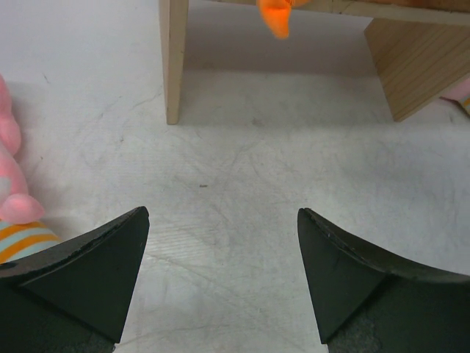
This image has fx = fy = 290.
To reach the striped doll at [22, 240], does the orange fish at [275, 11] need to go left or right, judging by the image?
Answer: left
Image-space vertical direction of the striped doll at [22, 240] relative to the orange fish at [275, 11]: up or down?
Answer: down
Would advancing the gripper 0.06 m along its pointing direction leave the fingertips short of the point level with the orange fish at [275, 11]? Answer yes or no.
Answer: yes
